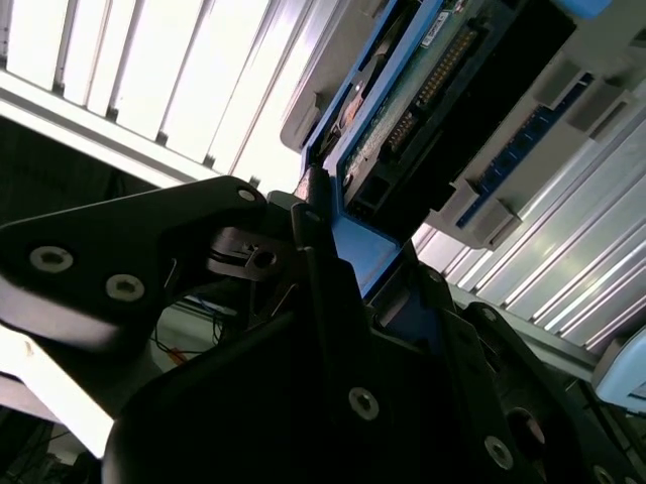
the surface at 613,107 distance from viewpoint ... 27.0 cm.
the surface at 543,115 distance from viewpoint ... 28.2 cm.
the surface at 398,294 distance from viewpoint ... 12.7 cm.
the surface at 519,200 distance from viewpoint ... 33.2 cm.
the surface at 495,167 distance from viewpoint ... 30.8 cm.
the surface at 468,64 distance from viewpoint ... 10.8 cm.
